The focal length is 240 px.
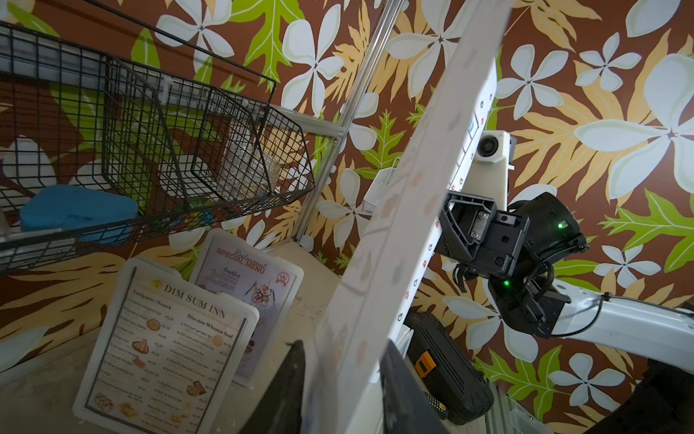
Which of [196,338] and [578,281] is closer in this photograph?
[196,338]

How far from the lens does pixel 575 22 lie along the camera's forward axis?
515 millimetres

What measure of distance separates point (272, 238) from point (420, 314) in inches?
20.27

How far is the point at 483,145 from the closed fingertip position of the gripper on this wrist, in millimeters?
259

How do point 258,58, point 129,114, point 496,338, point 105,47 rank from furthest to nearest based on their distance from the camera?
1. point 496,338
2. point 258,58
3. point 129,114
4. point 105,47

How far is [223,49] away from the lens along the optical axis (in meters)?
0.349

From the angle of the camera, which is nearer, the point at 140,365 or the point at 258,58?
the point at 140,365

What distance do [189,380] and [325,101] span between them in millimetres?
599

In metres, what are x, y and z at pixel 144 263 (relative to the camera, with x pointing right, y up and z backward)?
(-0.239, -0.054, -0.288)

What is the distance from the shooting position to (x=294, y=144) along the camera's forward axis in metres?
0.619

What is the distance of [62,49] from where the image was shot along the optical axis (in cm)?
20.6

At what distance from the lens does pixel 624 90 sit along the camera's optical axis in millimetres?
501

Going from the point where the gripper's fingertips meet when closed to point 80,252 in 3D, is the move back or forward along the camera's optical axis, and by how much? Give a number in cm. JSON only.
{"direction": "forward", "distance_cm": 9.9}

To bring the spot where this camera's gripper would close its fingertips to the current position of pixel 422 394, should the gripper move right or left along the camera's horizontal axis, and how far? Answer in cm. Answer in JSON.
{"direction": "right", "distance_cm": 2.1}

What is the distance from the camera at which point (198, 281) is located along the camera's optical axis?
0.399 meters

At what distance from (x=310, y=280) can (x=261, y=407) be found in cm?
68.8

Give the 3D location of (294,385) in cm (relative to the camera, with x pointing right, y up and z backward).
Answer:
(-1.5, -4.7, -7.1)

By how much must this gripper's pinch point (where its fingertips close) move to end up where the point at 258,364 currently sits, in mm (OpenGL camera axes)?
(-150, -190, -322)

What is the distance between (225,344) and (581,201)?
30.01 inches

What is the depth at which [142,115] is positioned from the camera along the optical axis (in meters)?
0.297

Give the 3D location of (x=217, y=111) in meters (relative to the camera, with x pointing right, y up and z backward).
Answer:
(-0.190, 0.142, -0.361)

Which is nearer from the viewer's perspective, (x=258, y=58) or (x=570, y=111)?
(x=258, y=58)

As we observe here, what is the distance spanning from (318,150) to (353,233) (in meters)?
0.283

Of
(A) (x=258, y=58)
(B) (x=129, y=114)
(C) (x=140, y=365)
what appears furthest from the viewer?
(A) (x=258, y=58)

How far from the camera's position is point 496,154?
0.258 m

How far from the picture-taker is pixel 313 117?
1.994 feet

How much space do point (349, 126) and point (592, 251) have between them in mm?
696
